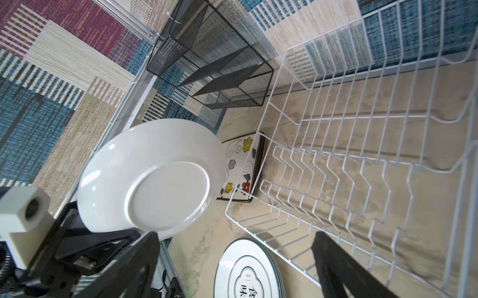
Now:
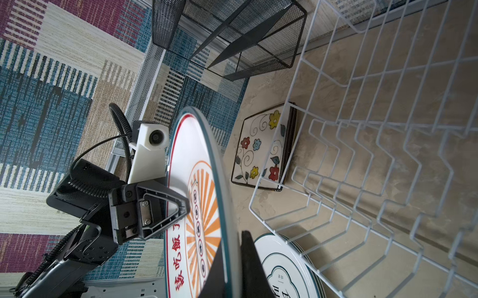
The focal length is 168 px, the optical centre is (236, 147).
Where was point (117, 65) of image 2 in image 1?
[106, 83]
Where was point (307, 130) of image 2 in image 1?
[271, 154]
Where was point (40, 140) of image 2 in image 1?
[7, 145]
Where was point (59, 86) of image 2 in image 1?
[42, 94]
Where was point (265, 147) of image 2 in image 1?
[238, 166]
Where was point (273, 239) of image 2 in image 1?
[244, 243]
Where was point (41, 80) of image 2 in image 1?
[23, 86]
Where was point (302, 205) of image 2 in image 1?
[266, 212]
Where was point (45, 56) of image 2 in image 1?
[33, 65]
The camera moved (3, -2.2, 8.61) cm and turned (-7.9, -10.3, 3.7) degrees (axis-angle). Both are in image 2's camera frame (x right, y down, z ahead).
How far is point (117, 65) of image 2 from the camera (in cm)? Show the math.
Match in image 1: (106, 83)
Lens distortion: small, but non-square pixels can throw off triangulation
Depth by eye ≈ 59.1 cm
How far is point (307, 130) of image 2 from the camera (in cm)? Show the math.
Match in image 1: (271, 154)
Lens distortion: small
Corrected for the turn = (271, 154) rotated by (7.9, 10.3, -3.7) degrees = (304, 127)
Parallax in x = 304 - 307 = -3 px, too small to triangulate
Depth by eye ≈ 40.7 cm
